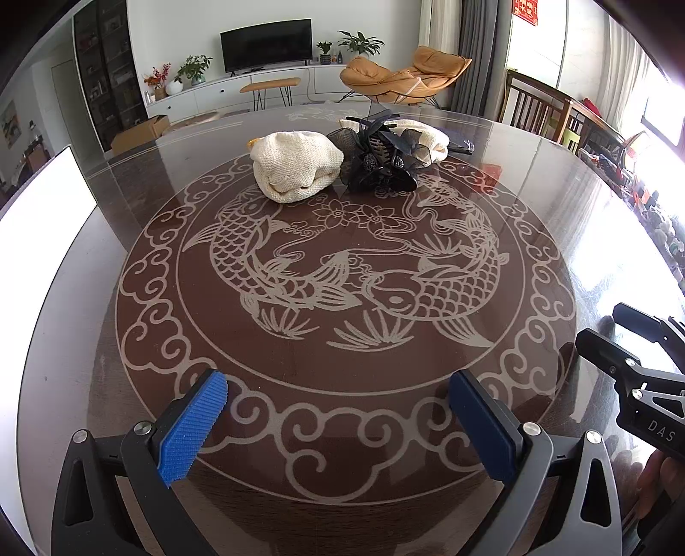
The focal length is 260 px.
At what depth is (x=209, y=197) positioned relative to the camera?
0.671 feet

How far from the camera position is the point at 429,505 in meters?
0.080

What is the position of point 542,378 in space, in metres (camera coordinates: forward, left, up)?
(0.109, -0.116, -0.046)

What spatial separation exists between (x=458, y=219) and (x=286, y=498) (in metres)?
0.209

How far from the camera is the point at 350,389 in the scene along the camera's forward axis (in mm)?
113

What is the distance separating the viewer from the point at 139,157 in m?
0.309

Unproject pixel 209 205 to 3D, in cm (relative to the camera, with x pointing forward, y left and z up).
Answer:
(19.6, 10.6, 7.8)

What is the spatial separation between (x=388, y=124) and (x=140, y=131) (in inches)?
109.98

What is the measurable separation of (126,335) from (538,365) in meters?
0.247

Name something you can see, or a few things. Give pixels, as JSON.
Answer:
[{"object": "white board", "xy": [47, 193]}, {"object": "round glass table", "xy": [129, 205]}]

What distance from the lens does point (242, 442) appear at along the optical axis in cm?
9.8

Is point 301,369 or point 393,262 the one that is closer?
point 301,369

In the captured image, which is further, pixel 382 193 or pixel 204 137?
pixel 204 137

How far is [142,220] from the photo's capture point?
194 millimetres

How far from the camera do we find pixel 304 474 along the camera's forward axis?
91mm

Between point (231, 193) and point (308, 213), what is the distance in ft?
0.259

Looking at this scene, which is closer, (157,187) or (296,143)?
(296,143)

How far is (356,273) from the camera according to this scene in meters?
0.151
